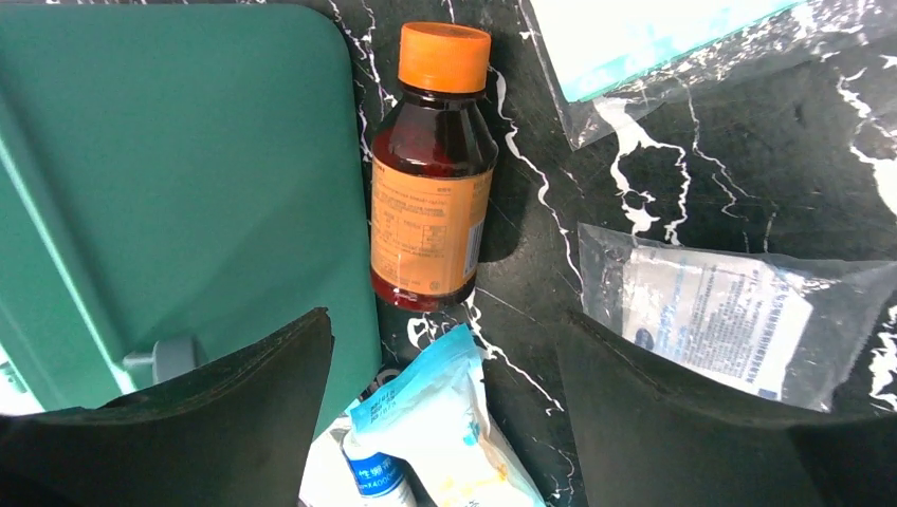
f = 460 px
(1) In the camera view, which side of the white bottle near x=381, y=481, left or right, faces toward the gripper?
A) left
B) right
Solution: B
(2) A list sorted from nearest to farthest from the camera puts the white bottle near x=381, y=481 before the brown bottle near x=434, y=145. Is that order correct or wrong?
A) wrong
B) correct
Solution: A
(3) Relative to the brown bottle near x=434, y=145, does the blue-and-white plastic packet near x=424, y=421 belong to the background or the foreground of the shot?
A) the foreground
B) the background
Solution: B
